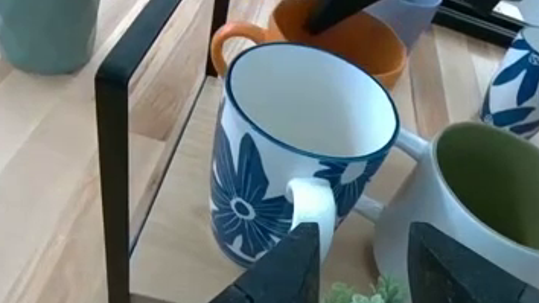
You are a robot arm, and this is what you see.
How far in the gripper's pointing direction does the orange mug seen at column 360, row 38 lie beyond the fingertips? A rough figure will do. Tell me briefly.
Around 25 cm forward.

